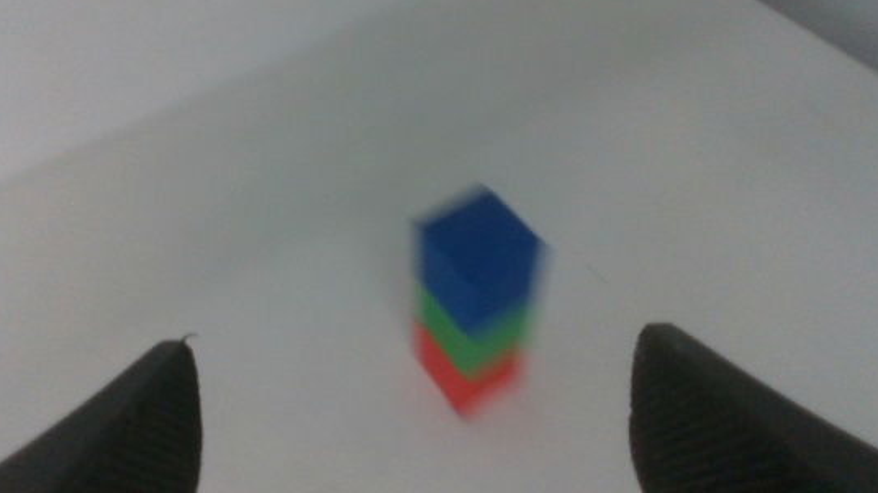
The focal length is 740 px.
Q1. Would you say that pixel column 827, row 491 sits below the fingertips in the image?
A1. Yes.

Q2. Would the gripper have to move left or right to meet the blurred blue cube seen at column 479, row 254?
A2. Right, I think.

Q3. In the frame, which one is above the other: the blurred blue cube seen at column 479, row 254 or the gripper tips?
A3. In the frame, the blurred blue cube seen at column 479, row 254 is above the gripper tips.

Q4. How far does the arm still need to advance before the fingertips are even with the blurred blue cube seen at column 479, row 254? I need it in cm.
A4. About 25.6 cm, forward only.

